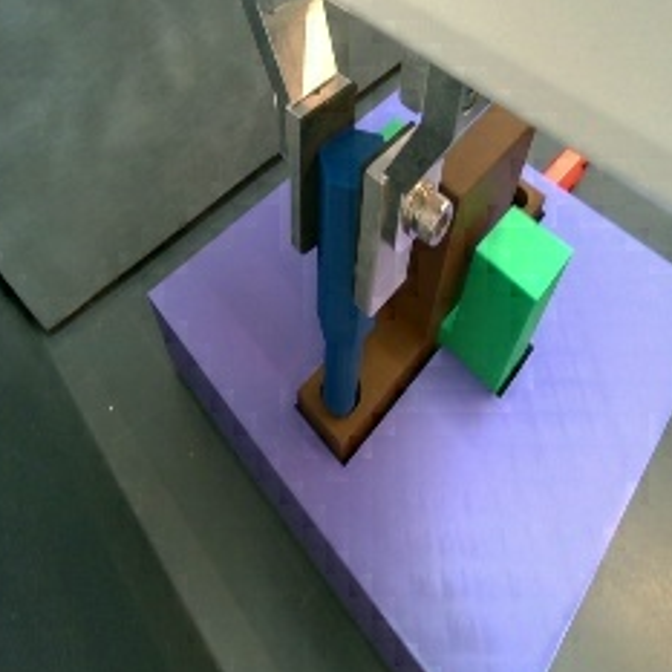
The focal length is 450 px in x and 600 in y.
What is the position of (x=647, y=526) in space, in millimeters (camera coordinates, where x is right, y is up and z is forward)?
(173, -79, 254)

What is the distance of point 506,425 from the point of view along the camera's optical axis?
0.219 meters

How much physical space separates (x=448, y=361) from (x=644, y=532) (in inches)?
5.30

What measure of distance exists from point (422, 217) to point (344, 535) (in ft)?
0.385

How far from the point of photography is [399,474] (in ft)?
0.676

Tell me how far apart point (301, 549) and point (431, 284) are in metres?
0.126

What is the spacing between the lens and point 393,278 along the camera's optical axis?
143 mm

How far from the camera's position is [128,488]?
25.4 cm

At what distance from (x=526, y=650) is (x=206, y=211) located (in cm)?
30.6

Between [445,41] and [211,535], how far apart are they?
0.224 meters

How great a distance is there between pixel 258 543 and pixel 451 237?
6.12 inches

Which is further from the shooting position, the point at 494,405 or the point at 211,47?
the point at 211,47

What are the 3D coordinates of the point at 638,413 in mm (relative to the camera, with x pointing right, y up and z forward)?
(147, -29, 224)

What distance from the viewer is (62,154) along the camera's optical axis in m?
0.297

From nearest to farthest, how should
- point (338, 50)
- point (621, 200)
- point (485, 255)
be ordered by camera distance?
point (485, 255) → point (621, 200) → point (338, 50)

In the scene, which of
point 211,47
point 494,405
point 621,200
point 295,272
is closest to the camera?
point 494,405

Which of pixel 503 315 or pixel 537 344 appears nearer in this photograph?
pixel 503 315

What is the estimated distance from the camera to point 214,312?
24.5 centimetres

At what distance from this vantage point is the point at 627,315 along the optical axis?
25.2 cm

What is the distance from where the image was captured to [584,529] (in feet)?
0.645

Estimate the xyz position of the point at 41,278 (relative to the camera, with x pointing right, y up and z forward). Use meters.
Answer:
(-0.198, 0.029, 0.294)

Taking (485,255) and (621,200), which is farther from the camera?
(621,200)

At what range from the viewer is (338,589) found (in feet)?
0.708
